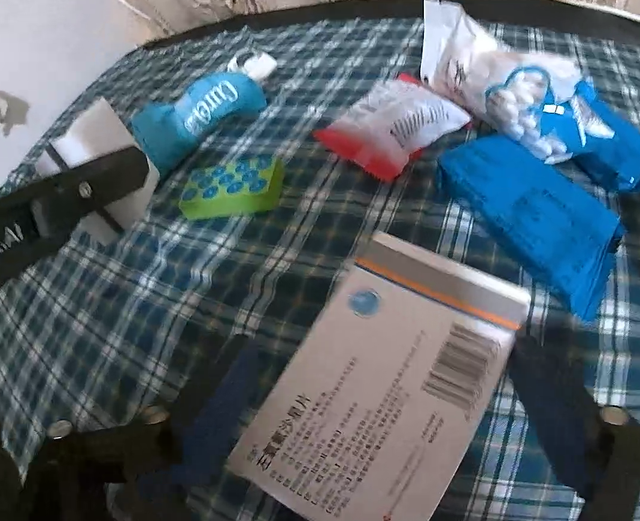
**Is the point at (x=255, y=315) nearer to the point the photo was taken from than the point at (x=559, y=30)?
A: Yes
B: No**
A

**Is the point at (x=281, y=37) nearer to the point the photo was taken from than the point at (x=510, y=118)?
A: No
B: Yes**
A

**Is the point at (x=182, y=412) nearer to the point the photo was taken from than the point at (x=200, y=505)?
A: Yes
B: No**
A

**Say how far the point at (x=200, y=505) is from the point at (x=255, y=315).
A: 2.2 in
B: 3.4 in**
B

